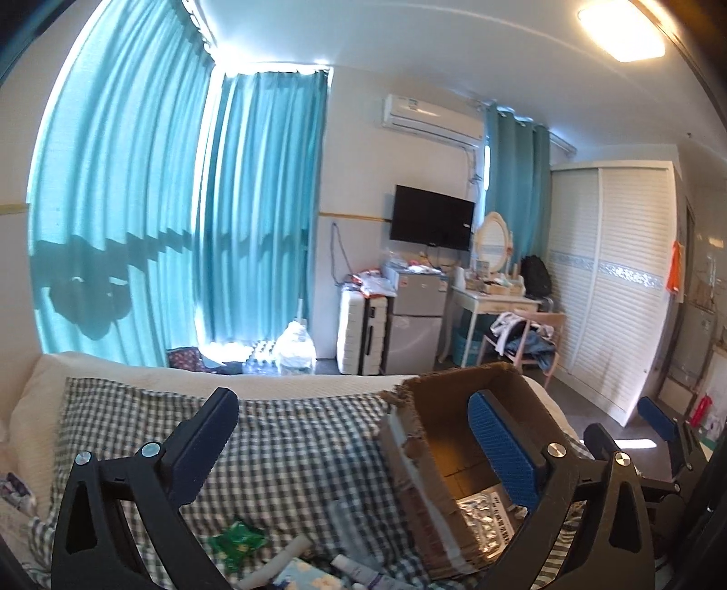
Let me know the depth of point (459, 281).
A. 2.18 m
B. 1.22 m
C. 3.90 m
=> A.
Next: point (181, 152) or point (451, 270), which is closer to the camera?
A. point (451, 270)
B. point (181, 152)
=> B.
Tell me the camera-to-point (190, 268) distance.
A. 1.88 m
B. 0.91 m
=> A.
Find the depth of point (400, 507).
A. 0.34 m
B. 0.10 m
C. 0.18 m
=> A.
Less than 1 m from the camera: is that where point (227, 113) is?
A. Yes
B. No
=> B.
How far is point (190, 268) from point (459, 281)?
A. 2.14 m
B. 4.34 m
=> A.
